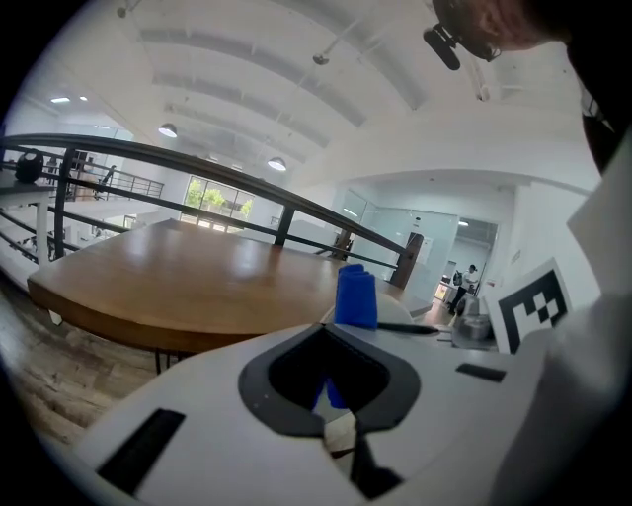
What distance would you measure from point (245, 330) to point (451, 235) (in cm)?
410.5

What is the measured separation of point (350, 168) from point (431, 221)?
2.39m

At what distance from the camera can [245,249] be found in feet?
1.53

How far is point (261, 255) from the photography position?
1.524ft

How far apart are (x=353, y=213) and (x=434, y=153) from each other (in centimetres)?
291.3

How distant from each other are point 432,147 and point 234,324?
8.712ft

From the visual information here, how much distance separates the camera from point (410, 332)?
133 mm

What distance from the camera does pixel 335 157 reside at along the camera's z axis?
11.586 ft

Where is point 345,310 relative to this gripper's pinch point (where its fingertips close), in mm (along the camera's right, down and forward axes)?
(18, 5, 32)

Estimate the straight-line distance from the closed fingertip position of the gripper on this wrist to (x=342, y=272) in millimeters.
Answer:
52

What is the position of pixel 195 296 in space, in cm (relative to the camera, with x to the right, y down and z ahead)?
(-15.7, 5.7, 15.3)

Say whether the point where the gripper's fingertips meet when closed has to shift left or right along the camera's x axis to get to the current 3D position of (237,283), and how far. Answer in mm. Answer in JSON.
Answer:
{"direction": "left", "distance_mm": 148}

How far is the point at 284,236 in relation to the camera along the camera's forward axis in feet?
2.69

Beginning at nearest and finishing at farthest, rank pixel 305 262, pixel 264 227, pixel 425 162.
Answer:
1. pixel 305 262
2. pixel 264 227
3. pixel 425 162

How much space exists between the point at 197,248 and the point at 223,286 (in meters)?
0.19

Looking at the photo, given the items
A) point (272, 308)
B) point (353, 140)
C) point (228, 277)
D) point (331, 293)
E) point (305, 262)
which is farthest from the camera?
point (353, 140)

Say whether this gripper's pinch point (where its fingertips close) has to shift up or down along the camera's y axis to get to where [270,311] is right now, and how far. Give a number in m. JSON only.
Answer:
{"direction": "down", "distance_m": 0.028}

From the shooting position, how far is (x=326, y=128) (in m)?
3.37

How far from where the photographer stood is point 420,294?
313.8 centimetres

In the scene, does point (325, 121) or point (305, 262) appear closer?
point (305, 262)

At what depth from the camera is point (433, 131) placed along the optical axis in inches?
59.49

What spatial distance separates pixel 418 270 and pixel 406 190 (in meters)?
2.29

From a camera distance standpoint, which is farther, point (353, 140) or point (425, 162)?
point (353, 140)

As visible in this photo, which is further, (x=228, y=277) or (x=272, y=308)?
(x=228, y=277)

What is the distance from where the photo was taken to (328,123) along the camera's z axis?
10.264ft

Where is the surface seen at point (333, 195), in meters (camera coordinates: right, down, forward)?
(0.365, -1.483, 3.739)

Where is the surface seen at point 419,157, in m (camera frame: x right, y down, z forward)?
(1.434, -1.359, 1.703)
